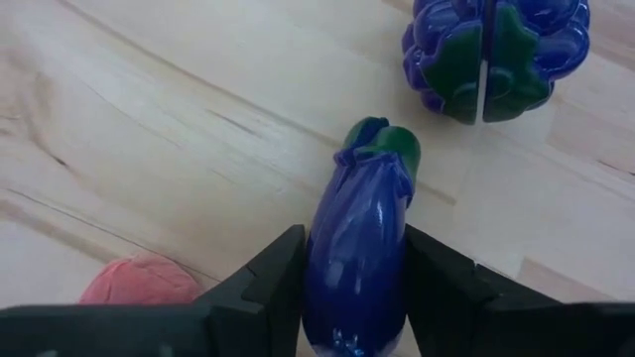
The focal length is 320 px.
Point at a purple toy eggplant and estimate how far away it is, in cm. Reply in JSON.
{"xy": [358, 239], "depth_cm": 8.3}
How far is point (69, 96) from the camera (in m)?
0.115
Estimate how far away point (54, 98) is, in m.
0.114
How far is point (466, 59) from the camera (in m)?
0.083
